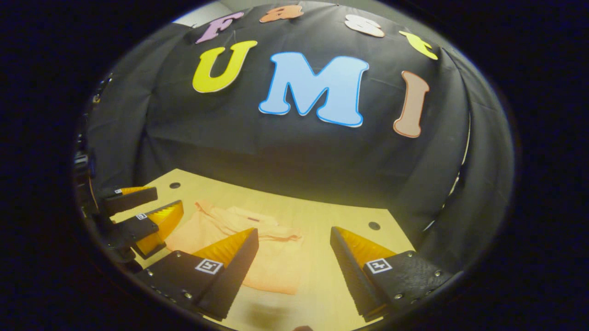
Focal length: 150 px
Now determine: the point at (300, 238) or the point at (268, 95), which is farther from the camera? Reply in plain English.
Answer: That would be the point at (268, 95).
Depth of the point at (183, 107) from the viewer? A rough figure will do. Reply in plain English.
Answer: Depth: 471 mm.
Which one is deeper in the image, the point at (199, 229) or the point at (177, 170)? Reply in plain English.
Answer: The point at (177, 170) is the more distant one.
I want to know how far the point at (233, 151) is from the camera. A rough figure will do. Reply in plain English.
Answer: I'd say 531 mm.
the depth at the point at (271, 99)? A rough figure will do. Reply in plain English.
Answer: Close to 443 mm.
